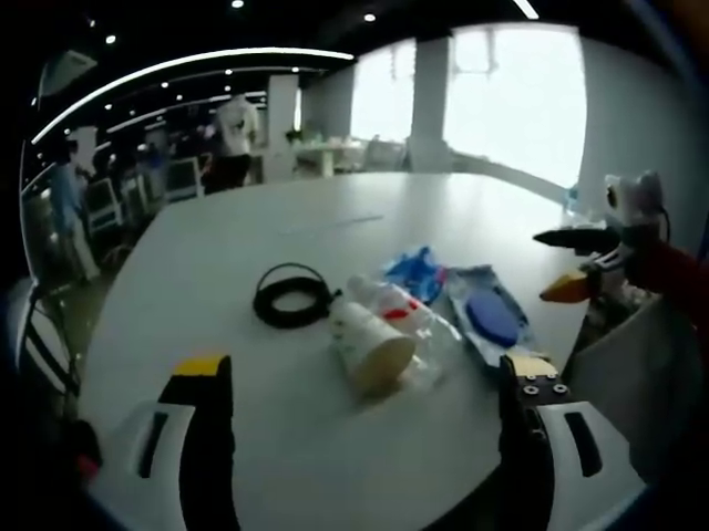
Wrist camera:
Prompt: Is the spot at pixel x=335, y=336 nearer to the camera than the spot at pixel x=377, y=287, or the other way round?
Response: The spot at pixel x=335, y=336

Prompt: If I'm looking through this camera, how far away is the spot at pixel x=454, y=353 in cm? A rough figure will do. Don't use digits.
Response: Twenty-six centimetres

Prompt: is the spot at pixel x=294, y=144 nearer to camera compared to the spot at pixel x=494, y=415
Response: Nope

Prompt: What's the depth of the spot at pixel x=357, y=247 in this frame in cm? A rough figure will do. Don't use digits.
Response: Forty-nine centimetres

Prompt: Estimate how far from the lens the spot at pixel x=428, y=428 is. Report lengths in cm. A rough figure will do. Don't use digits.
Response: Eighteen centimetres

